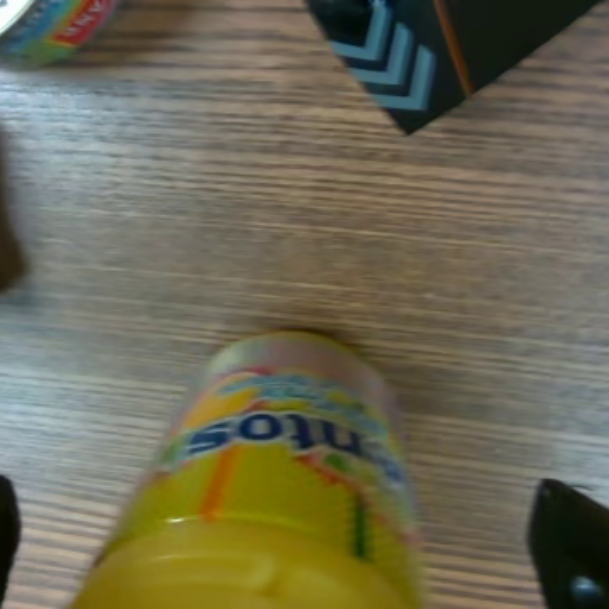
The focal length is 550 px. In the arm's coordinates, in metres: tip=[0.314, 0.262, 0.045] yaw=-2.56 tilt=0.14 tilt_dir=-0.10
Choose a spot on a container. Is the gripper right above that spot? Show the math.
Container: at (266, 523)
Spot straight below the gripper: (297, 364)
Offset right in the picture ≈ 0.000 m
Offset up in the picture ≈ 0.009 m, ignoring height (the point only appears below the landing spot because of the viewpoint)
Picture right, in the arm's axes = (cos(yaw), sin(yaw)) = (cos(-2.56), sin(-2.56)) = (-0.836, -0.549)
Picture up, in the arm's axes = (-sin(yaw), cos(yaw)) = (0.549, -0.836)
Move = offset right × picture right + offset up × picture up = 0.000 × (-0.836, -0.549) + 0.009 × (0.549, -0.836) = (0.005, -0.008) m
New position = tip + move = (0.314, 0.262) + (0.005, -0.008) = (0.319, 0.254) m
Distance to move = √(0.005² + (-0.008)²) = 0.009 m
Lined up (within 0.02 m)? 0.009 < 0.02, so yes
